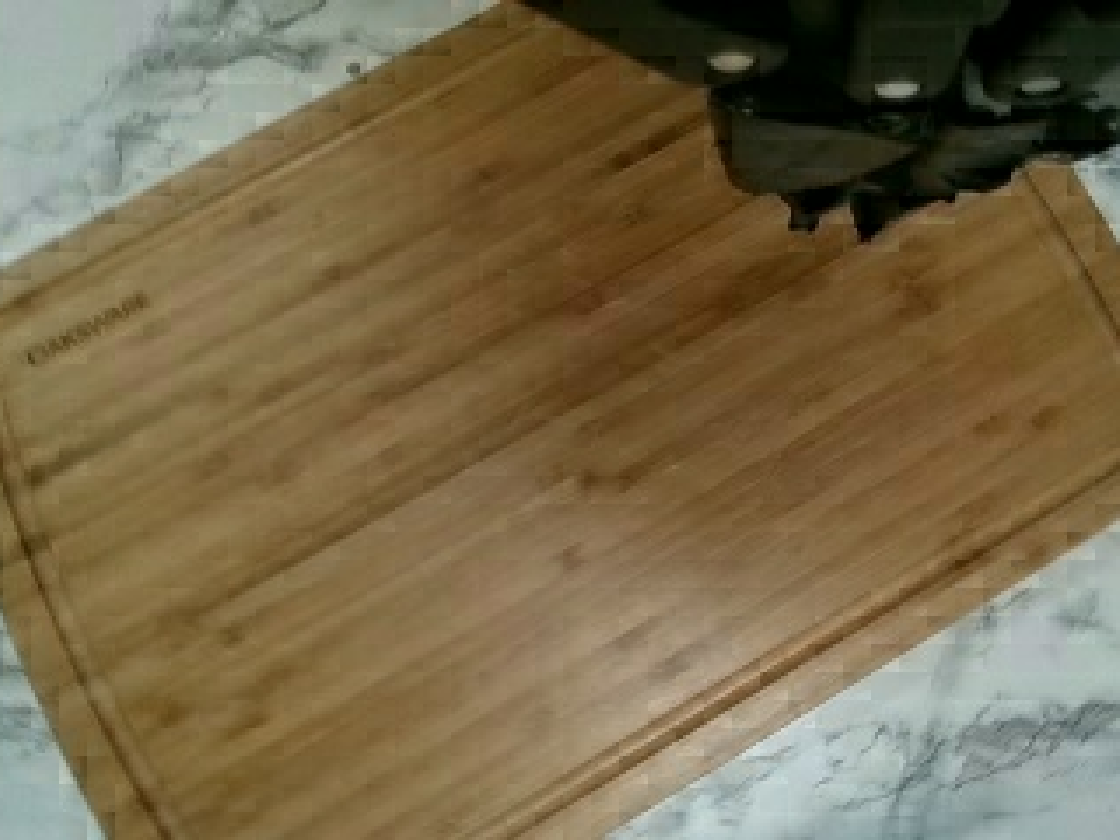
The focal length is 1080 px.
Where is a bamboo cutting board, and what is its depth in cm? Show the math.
Position in the image: (491, 463)
Endpoints: (373, 77), (726, 757)
Size in the image = √((726 − 373)² + (757 − 77)²) = 766 px
True size ≈ 29.3 cm
Distance = focal length × true size ÷ size in the image = 1080 × 29.3 ÷ 766 = 41.3 cm
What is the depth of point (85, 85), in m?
0.449
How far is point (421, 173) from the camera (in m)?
0.422
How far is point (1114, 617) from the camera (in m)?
0.399
